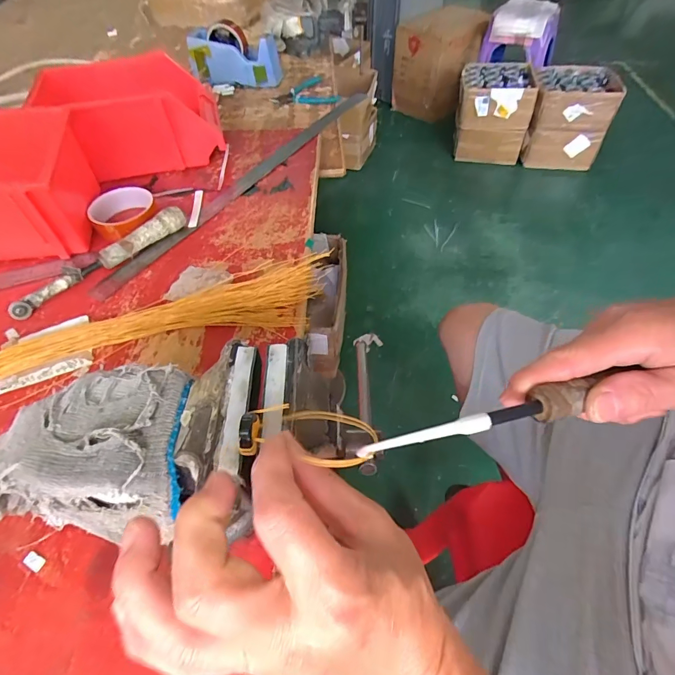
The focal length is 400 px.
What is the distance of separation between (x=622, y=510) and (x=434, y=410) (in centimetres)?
96.2

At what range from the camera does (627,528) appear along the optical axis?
13.42 inches

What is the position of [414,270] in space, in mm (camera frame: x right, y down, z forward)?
(316, -277, 1635)

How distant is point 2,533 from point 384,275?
1.416 meters

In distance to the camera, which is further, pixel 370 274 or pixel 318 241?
pixel 370 274

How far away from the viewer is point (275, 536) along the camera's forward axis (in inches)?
5.89

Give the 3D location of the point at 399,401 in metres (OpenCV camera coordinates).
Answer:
(0.203, 0.211, 1.304)

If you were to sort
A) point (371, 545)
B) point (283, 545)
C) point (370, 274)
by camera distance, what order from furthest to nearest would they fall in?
point (370, 274) > point (371, 545) > point (283, 545)

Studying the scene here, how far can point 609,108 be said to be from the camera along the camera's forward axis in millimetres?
1766

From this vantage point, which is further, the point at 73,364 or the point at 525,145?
the point at 525,145

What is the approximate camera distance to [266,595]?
14.6cm

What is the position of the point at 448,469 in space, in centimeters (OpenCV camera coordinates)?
(30.5, 36.5, 109.5)

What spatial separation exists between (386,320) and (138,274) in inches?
40.80

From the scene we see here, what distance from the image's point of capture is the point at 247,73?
933 millimetres

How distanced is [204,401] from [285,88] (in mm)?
939

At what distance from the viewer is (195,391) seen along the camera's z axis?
24.6 centimetres

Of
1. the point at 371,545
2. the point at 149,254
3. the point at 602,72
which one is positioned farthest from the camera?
the point at 602,72

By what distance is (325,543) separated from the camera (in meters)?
0.151

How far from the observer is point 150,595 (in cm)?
14.1

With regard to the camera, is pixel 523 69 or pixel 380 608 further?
pixel 523 69

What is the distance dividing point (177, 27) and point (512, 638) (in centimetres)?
173.8

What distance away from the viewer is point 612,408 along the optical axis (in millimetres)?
215

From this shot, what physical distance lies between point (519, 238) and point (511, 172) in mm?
553
